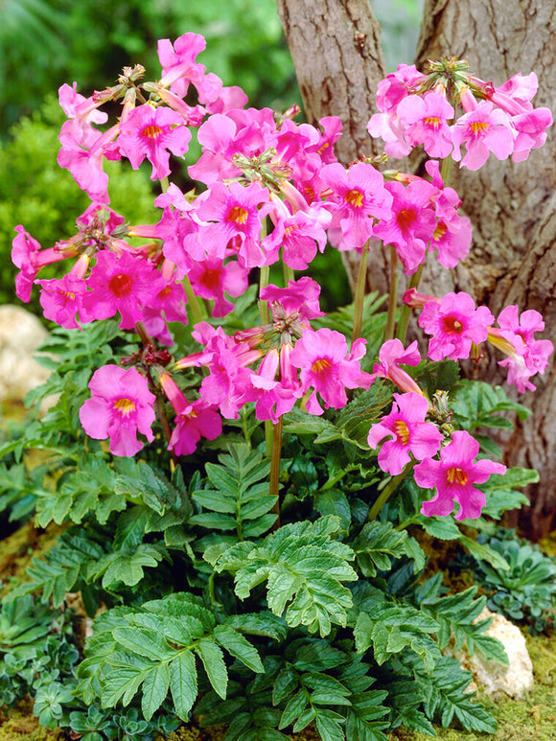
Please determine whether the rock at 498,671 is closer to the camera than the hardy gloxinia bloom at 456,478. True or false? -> False
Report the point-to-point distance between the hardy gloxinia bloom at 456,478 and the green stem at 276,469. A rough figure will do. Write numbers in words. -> Fourteen centimetres
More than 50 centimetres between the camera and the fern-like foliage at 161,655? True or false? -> True
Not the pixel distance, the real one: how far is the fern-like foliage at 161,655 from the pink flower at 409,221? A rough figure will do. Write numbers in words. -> Thirty-seven centimetres
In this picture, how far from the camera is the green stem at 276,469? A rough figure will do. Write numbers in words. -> Eighty-six centimetres
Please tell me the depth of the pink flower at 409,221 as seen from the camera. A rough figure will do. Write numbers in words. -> Eighty-two centimetres
